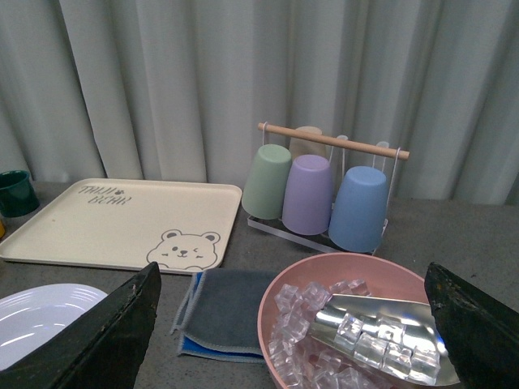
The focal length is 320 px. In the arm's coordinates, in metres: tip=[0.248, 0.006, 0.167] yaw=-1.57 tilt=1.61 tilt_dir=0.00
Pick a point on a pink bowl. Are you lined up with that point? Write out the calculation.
Pink bowl: at (280, 296)
Going straight down, the gripper lands: below the picture
Error right in the picture ~ 0.008 m
Error up in the picture ~ 0.186 m
Picture right, in the arm's axes = (cos(yaw), sin(yaw)) = (cos(-1.57), sin(-1.57)) = (0.001, -1.000)
Picture up, in the arm's axes = (-sin(yaw), cos(yaw)) = (1.000, 0.001)
Move = error right * picture right + error up * picture up = 0.008 * (0.001, -1.000) + 0.186 * (1.000, 0.001) = (0.186, -0.008) m
Target = tip + move = (0.248, 0.006) + (0.186, -0.008) = (0.434, -0.002) m
Distance to move = sqrt(0.186**2 + (-0.008)**2) = 0.186 m
Lined up (within 0.02 m)? 0.186 >= 0.02, so no
